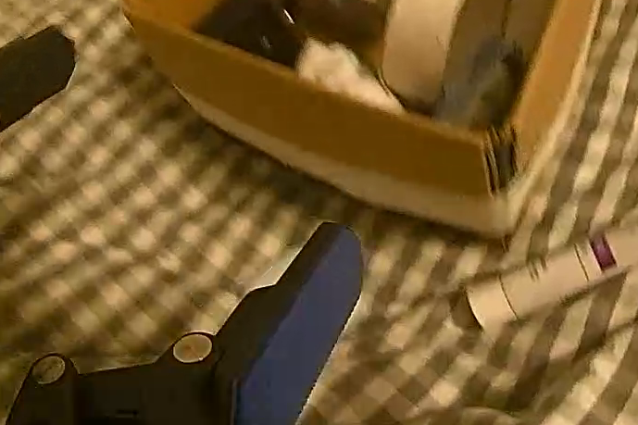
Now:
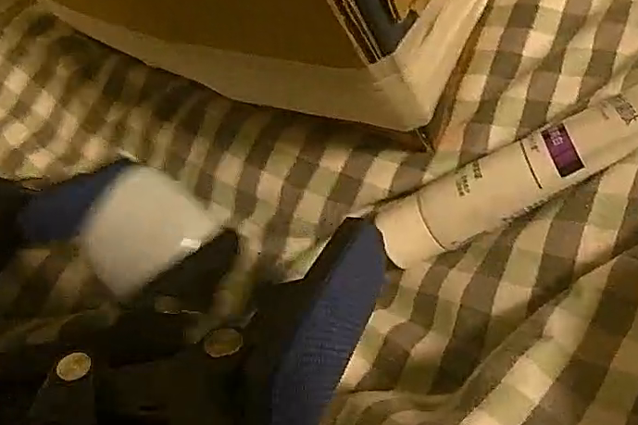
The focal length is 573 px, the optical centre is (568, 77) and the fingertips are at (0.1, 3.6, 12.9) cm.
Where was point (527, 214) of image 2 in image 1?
[576, 295]
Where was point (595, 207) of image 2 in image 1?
[623, 293]
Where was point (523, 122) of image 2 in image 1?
[573, 231]
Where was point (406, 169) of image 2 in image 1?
[488, 260]
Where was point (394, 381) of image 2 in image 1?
[479, 402]
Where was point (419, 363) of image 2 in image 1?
[497, 390]
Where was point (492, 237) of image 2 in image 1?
[550, 309]
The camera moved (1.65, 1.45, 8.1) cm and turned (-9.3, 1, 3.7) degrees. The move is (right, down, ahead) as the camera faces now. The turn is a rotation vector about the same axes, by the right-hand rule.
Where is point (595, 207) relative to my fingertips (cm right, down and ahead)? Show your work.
Same point in image 1: (623, 293)
Lens distortion: too large to triangulate
Depth by eye ≈ 15.7 cm
Right of the camera ≈ 0.8 cm
Down from the camera ≈ 3.7 cm
Offset = (right, down, depth) - fingertips = (0.8, 3.7, 15.7) - (0.1, 3.6, 12.9) = (0.7, 0.1, 2.8) cm
Between the fingers? no
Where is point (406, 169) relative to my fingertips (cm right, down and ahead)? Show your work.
Same point in image 1: (488, 260)
Lens distortion: small
Corrected for the turn = (488, 260) rotated by (9.3, -1, -3.7) degrees = (490, 167)
Disparity in x = 490 - 406 = 84 px
Pixels from centre = 490 - 568 = -78 px
Depth = (focal length * move right - pixels from centre * move ahead) / disparity = (573 * 1.65 - (-78) * 8.1) / 84 = (945.45 - (-631.8)) / 84 = 1577.25 / 84 = 18.8 cm
Right of the camera ≈ -5.5 cm
Down from the camera ≈ 3.2 cm
Offset = (right, down, depth) - fingertips = (-5.5, 3.2, 18.8) - (0.1, 3.6, 12.9) = (-5.6, -0.4, 5.9) cm
Between the fingers? no
